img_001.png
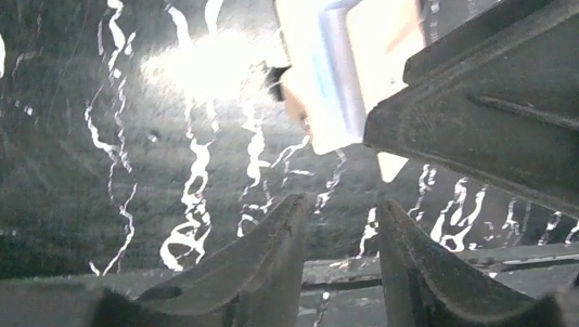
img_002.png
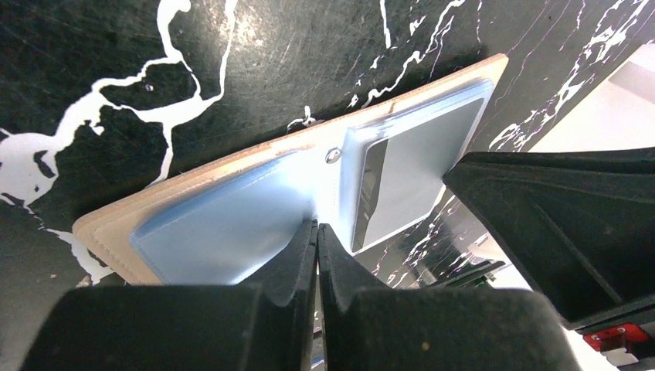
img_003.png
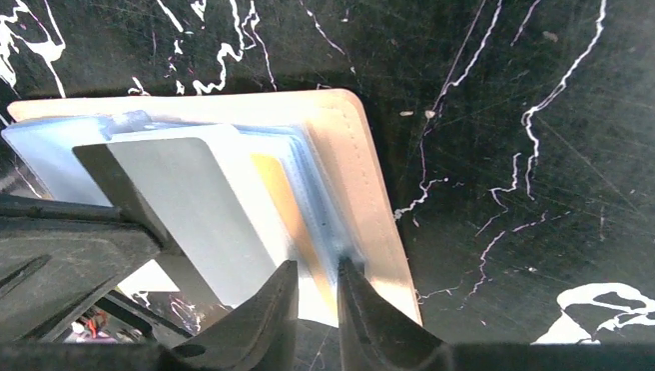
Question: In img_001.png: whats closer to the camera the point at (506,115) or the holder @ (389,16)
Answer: The point at (506,115).

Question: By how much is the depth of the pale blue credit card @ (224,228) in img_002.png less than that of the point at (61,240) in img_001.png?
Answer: 17.5 centimetres.

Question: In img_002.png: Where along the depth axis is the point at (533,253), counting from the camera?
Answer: About 14.4 centimetres.

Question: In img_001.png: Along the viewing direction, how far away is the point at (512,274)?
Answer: About 43.4 centimetres.

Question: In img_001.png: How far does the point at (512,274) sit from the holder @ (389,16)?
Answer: About 30.0 centimetres.

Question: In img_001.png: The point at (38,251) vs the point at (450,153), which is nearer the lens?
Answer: The point at (450,153).

